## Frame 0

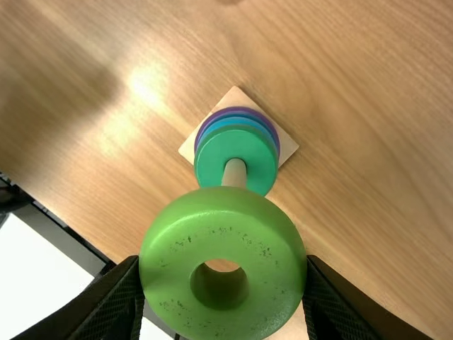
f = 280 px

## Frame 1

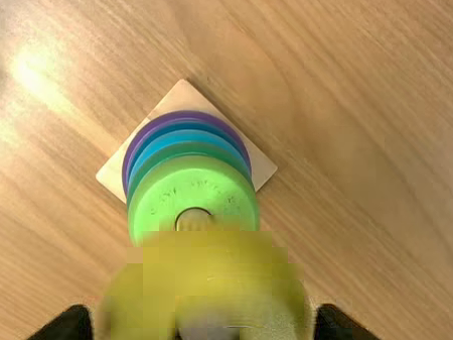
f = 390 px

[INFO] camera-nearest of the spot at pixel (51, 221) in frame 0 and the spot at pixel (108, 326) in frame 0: The spot at pixel (108, 326) in frame 0
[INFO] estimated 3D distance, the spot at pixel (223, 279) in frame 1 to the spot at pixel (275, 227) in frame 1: 21 centimetres
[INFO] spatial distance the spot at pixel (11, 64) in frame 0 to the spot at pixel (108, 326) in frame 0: 32 centimetres
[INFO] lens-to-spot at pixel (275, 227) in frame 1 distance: 28 centimetres
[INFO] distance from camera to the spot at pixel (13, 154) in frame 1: 25 centimetres
